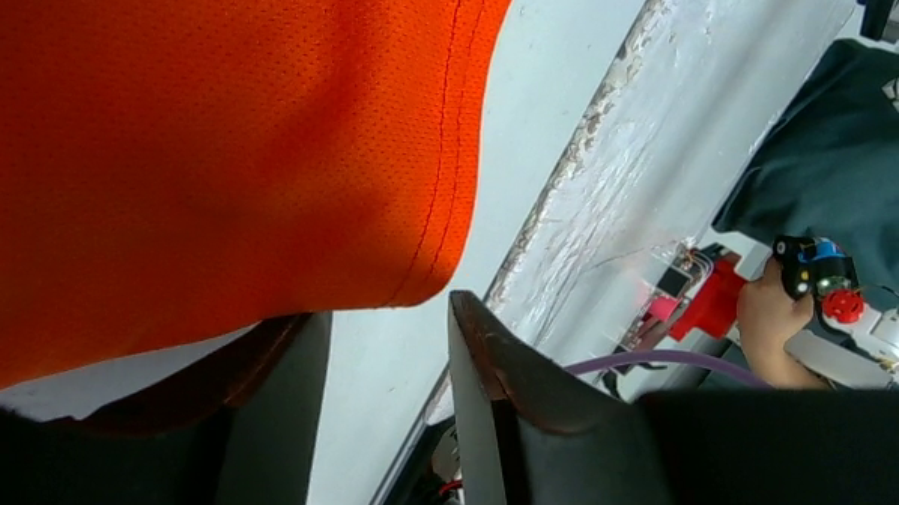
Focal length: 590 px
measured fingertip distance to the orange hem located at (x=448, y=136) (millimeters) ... 48
